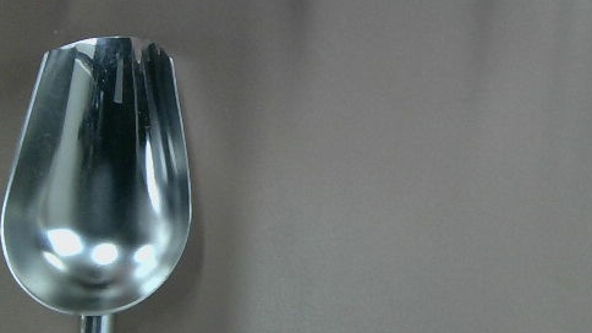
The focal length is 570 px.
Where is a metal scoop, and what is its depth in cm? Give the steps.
Position in the image: (93, 191)
Edges: (3, 199), (185, 245)
Apparent span = sqrt((185 - 3)^2 + (245 - 199)^2) = 188 px
Actual span: about 9.7 cm
Distance = focal length * actual span / apparent span = 570 * 9.7 / 188 = 29.4 cm
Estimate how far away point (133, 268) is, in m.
0.302
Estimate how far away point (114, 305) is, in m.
0.292
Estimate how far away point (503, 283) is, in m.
0.343
